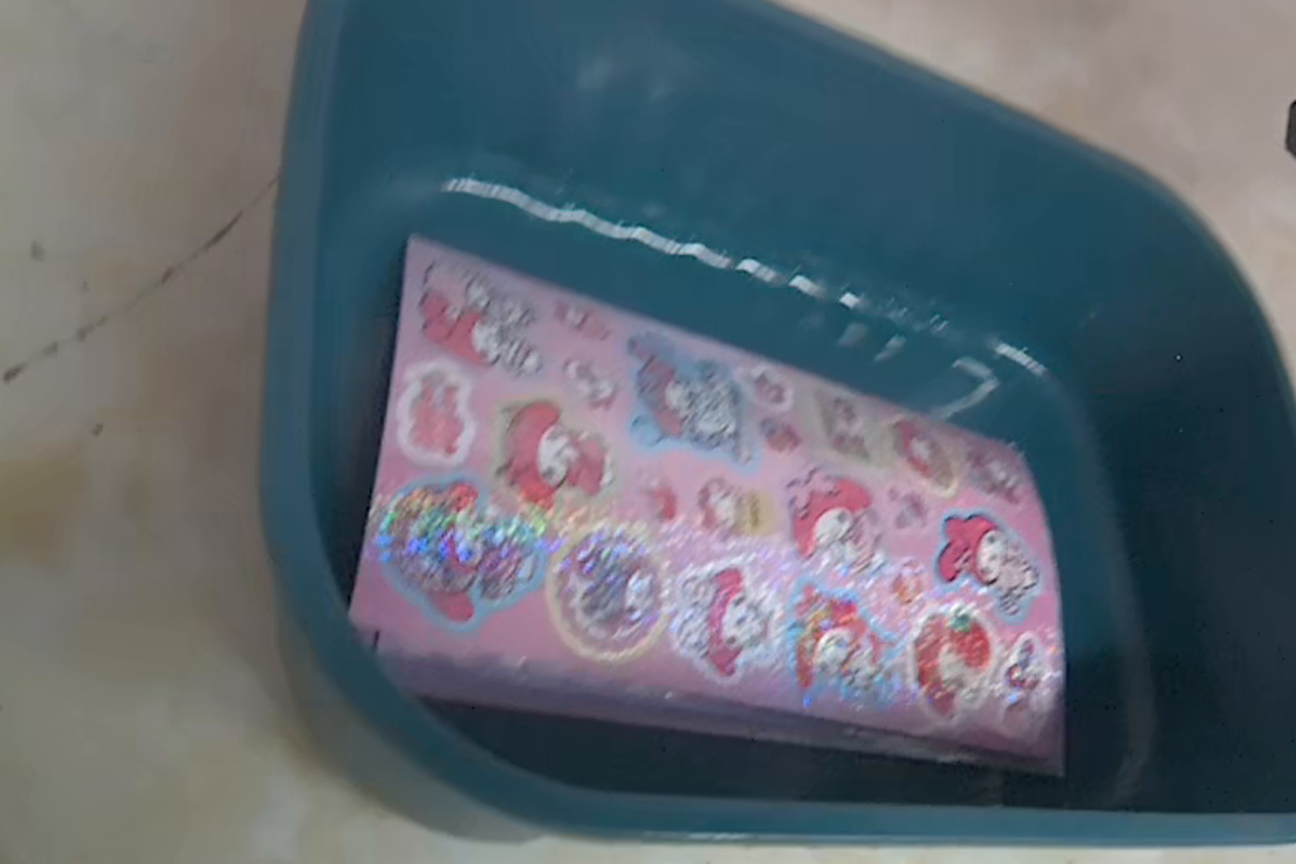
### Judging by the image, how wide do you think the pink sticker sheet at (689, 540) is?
approx. 0.09m

